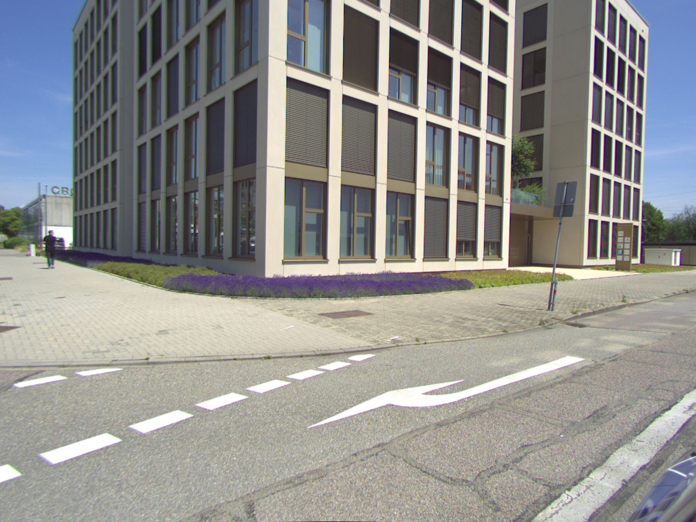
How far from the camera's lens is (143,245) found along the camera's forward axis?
1050 inches

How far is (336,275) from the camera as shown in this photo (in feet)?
54.9

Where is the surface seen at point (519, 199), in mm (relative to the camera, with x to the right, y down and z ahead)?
(12820, -4465, 32670)

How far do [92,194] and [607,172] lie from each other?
4391 centimetres

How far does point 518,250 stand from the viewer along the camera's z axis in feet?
117

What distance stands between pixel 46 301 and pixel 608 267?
118ft

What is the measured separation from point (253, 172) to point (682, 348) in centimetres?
1340

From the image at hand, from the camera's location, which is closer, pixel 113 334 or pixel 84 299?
pixel 113 334

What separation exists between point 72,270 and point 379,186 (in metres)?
15.0

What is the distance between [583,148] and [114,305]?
35.4 m

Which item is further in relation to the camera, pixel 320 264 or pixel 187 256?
pixel 187 256

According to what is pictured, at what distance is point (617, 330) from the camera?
31.0 feet

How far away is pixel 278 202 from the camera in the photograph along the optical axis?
51.1 feet

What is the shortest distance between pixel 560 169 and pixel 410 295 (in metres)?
27.8

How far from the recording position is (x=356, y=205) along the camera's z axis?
60.2 ft

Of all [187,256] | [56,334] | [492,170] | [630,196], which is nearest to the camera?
[56,334]

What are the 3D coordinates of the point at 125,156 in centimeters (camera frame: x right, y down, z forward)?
(-1617, -732, 3085)

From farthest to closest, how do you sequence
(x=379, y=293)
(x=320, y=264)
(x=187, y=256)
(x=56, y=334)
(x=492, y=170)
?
(x=492, y=170)
(x=187, y=256)
(x=320, y=264)
(x=379, y=293)
(x=56, y=334)

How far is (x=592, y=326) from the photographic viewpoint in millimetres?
10247

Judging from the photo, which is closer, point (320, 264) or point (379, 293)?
point (379, 293)

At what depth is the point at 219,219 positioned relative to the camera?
1866 cm

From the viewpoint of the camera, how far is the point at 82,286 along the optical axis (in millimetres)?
13556

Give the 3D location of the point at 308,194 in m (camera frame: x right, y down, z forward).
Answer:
(-1.58, -2.54, 17.08)
